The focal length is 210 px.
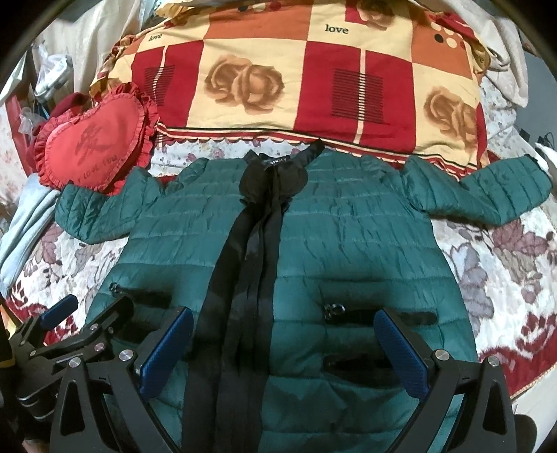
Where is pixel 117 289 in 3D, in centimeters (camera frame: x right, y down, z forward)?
(-21.5, 5.6, 21.9)

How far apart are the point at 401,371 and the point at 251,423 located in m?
0.126

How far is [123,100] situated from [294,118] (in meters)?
0.520

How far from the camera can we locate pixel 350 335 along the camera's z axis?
0.536ft

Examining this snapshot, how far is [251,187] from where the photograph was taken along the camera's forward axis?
0.339 metres

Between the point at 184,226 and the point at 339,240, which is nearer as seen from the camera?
the point at 339,240

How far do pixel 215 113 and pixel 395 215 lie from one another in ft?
1.477

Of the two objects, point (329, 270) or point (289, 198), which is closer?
point (329, 270)

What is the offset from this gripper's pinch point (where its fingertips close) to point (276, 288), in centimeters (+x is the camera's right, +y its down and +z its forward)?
(-0.5, 0.2, 6.7)

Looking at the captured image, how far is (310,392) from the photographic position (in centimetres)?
13.7

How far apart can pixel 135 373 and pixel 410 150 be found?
0.549 meters

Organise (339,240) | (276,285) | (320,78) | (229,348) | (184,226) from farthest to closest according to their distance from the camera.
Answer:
(320,78), (184,226), (339,240), (276,285), (229,348)

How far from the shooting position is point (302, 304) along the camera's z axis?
18.5 cm

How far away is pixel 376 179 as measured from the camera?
1.050 feet

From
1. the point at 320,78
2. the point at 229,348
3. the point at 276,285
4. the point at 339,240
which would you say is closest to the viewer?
the point at 229,348

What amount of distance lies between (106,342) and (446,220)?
440mm

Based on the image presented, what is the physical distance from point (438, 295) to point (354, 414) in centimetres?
13.6

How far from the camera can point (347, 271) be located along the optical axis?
201mm

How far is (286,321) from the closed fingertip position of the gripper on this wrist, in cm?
5.4

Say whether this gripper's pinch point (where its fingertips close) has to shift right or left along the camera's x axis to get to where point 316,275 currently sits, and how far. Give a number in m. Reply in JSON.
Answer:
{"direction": "right", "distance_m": 0.034}

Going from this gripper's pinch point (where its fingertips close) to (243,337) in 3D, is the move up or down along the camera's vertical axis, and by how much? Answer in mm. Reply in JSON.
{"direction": "down", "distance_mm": 41}

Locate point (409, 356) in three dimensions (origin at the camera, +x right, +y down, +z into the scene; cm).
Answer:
(5.3, 4.5, 6.9)

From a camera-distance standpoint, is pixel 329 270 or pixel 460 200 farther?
pixel 460 200

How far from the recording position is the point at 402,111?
14.27 inches

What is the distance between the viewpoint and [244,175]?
37.5 cm

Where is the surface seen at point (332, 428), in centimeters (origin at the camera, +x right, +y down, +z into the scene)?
(4.0, 14.0, 11.8)

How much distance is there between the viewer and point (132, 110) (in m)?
0.413
